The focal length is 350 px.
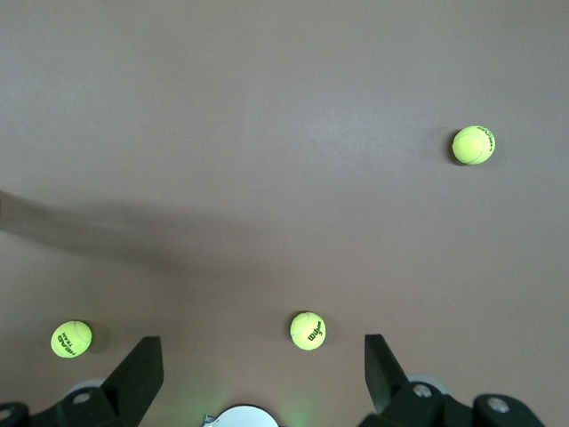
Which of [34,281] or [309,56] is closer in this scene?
[309,56]

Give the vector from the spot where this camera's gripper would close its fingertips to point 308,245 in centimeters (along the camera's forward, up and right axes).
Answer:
(50.8, 0.1, 5.3)

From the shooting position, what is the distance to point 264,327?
2.291ft

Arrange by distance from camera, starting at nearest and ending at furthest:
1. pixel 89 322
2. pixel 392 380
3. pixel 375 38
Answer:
pixel 392 380 → pixel 375 38 → pixel 89 322

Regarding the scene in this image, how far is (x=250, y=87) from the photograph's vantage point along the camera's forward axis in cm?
62.8

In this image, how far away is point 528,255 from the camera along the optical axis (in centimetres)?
66.9

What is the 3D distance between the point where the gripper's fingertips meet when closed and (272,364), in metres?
0.602

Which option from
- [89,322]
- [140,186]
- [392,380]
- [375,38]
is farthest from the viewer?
[89,322]

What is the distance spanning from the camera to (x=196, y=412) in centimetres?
73.1

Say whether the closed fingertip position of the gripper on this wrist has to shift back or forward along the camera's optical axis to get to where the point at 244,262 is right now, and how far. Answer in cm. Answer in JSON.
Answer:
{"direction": "forward", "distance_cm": 51.4}

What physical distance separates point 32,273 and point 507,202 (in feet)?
3.103

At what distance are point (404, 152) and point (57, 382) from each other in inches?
33.56

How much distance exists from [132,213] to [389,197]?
19.60 inches

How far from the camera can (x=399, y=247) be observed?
0.670 m

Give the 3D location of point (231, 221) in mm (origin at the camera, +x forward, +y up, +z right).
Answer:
(666, -14, -106)

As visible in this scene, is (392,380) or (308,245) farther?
(308,245)

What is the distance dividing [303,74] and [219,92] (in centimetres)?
15.8

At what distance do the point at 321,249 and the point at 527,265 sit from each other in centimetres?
40.9

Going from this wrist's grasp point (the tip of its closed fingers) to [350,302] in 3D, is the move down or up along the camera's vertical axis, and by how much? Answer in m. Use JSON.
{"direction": "down", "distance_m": 0.116}

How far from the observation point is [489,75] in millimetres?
619

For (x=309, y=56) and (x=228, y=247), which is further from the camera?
(x=228, y=247)

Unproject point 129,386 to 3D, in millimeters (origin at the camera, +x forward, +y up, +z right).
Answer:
(119, -60, -55)

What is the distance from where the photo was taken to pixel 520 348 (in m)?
0.698

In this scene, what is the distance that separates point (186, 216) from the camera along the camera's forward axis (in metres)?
0.665

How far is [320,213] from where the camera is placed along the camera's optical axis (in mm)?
662

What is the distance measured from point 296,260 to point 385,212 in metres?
0.195

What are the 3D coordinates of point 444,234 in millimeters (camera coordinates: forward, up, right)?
(665, -38, 307)
